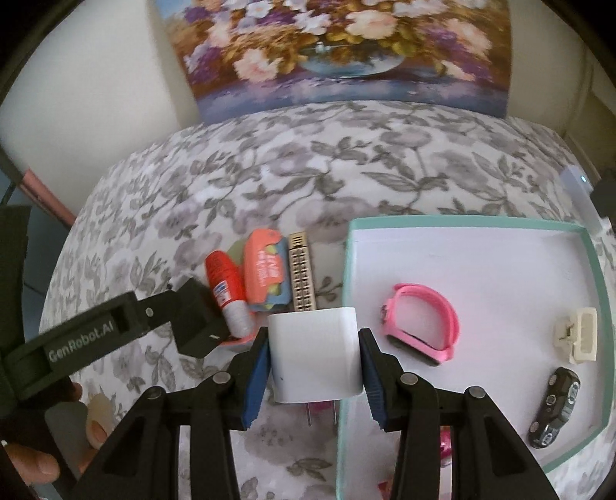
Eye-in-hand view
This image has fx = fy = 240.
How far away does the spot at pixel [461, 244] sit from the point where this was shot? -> Its depth is about 18.1 cm.
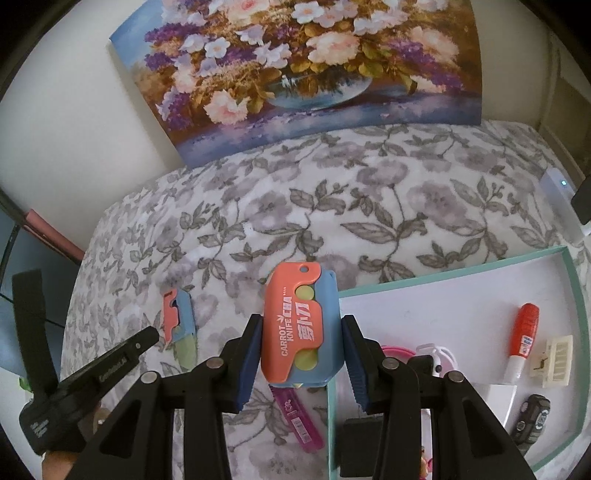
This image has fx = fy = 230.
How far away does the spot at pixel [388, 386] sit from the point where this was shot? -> Its depth is about 6.7 cm.
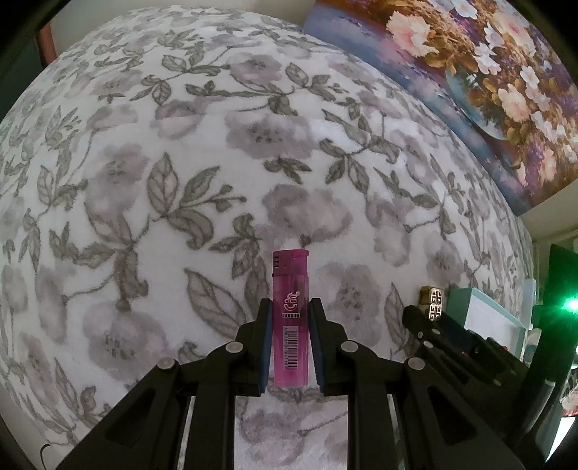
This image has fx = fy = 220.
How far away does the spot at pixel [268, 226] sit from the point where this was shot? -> Its depth is about 15.4 cm.
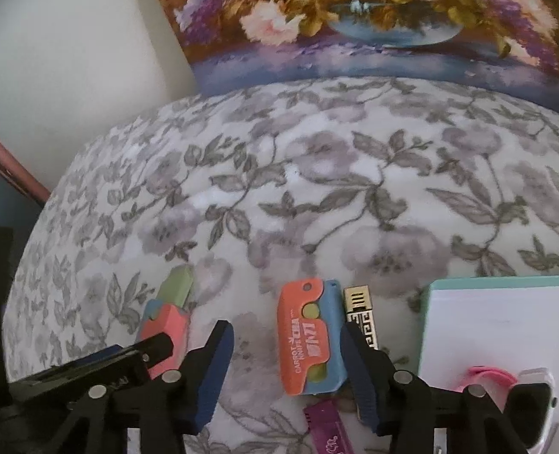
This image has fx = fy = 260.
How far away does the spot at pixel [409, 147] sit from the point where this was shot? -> Its depth is about 21.4 cm.
